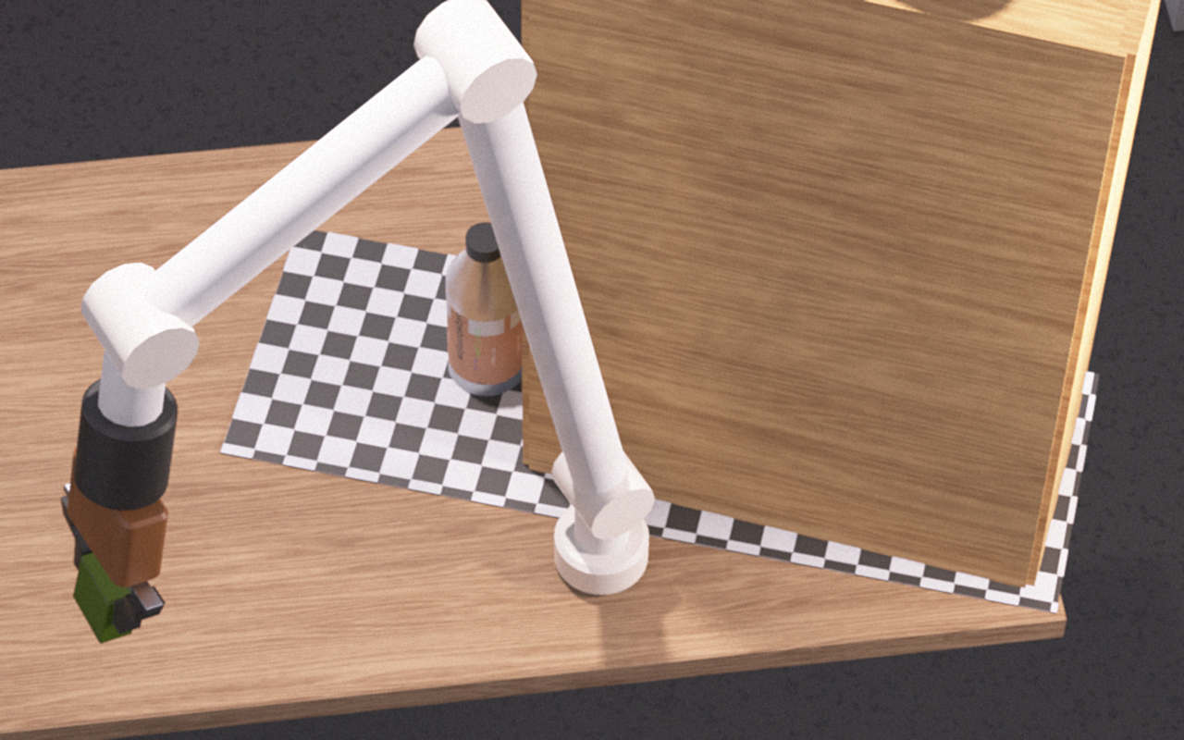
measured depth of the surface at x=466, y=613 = 10 feet
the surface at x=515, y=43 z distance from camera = 8 feet
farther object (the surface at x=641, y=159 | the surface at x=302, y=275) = the surface at x=302, y=275
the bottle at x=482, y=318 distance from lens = 10 feet
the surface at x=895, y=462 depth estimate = 9 feet
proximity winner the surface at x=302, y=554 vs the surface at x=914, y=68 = the surface at x=914, y=68
